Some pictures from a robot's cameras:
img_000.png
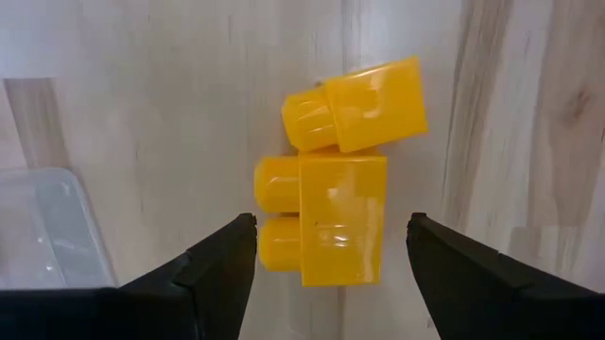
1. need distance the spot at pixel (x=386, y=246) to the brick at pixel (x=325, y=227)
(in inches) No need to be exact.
The segment joining the spot at pixel (x=386, y=246) and the brick at pixel (x=325, y=227) has a length of 2 inches.
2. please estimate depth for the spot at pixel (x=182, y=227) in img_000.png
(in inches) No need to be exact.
The camera is separated from the spot at pixel (x=182, y=227) in img_000.png by 7 inches.
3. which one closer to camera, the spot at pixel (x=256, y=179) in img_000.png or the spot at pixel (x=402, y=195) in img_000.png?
Out of the spot at pixel (x=256, y=179) in img_000.png and the spot at pixel (x=402, y=195) in img_000.png, closest to the camera is the spot at pixel (x=256, y=179) in img_000.png.
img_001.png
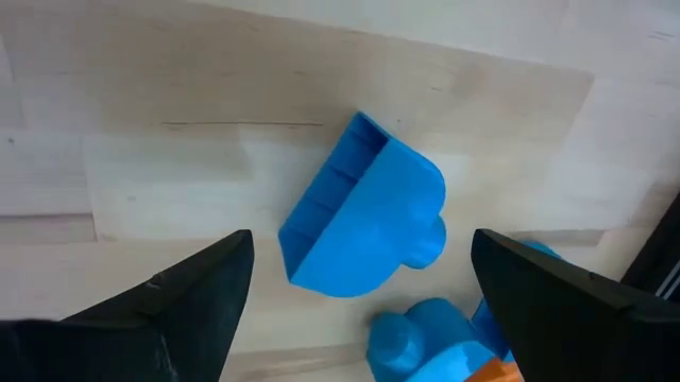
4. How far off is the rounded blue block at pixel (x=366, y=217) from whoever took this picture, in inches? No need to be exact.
In camera coordinates, the rounded blue block at pixel (x=366, y=217) has a depth of 5 inches.
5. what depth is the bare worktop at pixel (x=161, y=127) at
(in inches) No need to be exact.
The bare worktop at pixel (x=161, y=127) is at a depth of 5 inches.
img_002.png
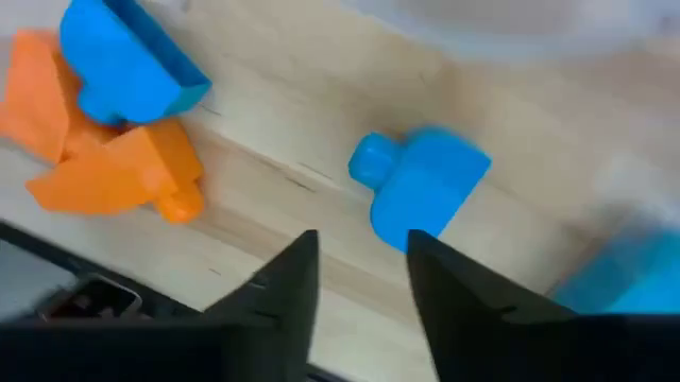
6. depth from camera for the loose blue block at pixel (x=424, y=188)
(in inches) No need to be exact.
Relative to the camera, the loose blue block at pixel (x=424, y=188) sits at a depth of 7 inches.
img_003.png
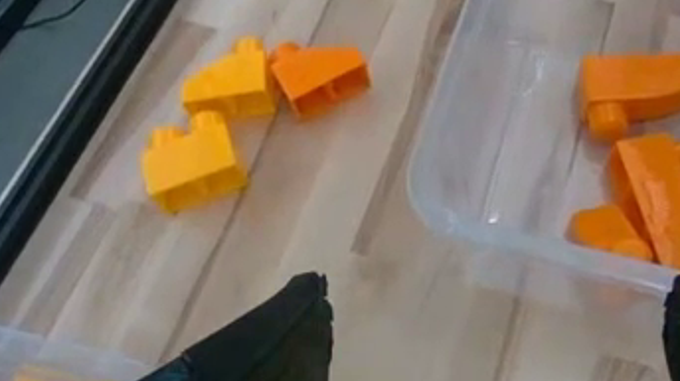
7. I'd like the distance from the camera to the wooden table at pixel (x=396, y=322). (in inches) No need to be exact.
From the lens, the wooden table at pixel (x=396, y=322) is about 17 inches away.
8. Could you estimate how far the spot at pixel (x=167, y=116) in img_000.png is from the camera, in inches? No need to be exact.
The camera is separated from the spot at pixel (x=167, y=116) in img_000.png by 6 inches.
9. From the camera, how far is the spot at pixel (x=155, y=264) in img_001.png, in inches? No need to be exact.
In camera coordinates, the spot at pixel (x=155, y=264) in img_001.png has a depth of 6 inches.
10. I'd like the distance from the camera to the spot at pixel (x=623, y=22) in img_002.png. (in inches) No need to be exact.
The depth of the spot at pixel (x=623, y=22) in img_002.png is 6 inches.
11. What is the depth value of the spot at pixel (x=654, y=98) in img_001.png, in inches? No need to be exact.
The picture puts the spot at pixel (x=654, y=98) in img_001.png at a depth of 7 inches.
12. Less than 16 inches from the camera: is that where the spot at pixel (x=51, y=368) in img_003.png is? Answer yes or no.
Yes.
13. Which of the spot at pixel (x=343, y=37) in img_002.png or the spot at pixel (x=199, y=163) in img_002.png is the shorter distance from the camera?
In the depth comparison of the spot at pixel (x=343, y=37) in img_002.png and the spot at pixel (x=199, y=163) in img_002.png, the closer one is the spot at pixel (x=343, y=37) in img_002.png.
